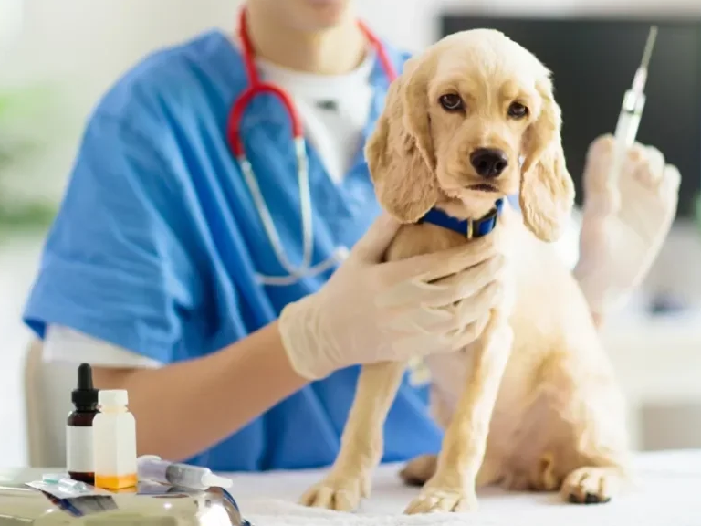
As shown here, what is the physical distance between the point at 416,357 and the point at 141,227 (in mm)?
366

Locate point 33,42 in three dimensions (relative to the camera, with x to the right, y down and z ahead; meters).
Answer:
(-0.98, -0.68, 3.29)

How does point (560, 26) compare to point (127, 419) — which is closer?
point (127, 419)

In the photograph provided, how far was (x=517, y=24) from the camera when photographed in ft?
9.87

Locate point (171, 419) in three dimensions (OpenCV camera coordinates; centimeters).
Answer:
(-19, 17, 114)

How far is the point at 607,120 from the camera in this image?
3.04 metres

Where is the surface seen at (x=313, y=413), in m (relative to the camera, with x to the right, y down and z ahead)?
(-0.04, 0.18, 1.25)

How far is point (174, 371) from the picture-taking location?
114 centimetres

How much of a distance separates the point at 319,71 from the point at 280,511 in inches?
25.0

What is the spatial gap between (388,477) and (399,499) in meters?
0.14

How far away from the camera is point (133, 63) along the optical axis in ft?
10.9

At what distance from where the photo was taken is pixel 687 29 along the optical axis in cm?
310

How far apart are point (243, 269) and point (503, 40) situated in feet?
1.59

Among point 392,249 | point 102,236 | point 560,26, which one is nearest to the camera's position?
point 392,249

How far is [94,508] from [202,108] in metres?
0.63

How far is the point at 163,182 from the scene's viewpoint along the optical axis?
1176 millimetres

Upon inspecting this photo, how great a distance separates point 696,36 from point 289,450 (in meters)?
2.35

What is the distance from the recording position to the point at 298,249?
1.26m

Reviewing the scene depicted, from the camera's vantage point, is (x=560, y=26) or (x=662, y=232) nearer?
(x=662, y=232)

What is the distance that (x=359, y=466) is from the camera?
35.6 inches

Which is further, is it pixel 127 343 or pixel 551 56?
pixel 551 56

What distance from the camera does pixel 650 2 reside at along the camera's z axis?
3.26 metres

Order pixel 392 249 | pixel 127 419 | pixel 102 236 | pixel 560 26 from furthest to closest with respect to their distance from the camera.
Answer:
pixel 560 26 > pixel 102 236 > pixel 392 249 > pixel 127 419
